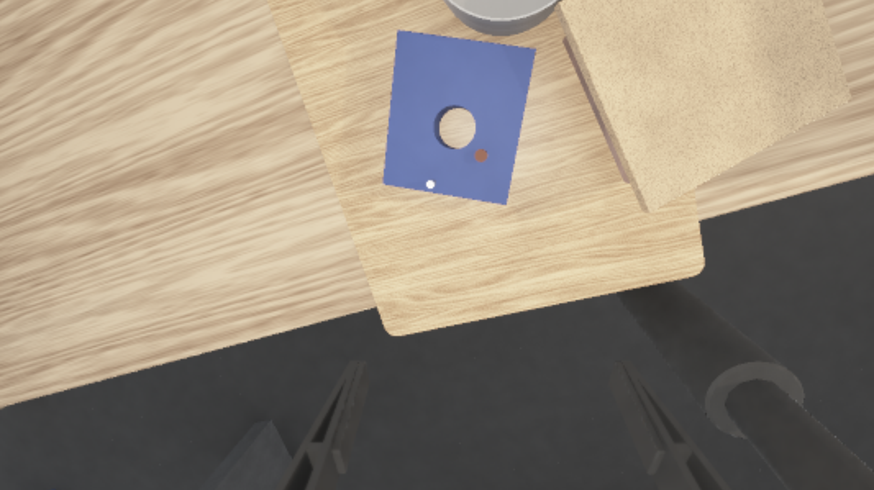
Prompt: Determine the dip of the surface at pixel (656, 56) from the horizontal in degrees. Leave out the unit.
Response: 15

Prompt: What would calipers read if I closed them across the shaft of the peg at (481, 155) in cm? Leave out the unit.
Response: 1.1

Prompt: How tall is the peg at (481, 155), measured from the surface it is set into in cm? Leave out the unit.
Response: 0.6

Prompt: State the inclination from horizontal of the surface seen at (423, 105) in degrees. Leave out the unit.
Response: 0

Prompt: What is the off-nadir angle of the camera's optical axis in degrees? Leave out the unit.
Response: 20

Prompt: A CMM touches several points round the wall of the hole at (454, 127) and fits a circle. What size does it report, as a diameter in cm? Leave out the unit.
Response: 3.7

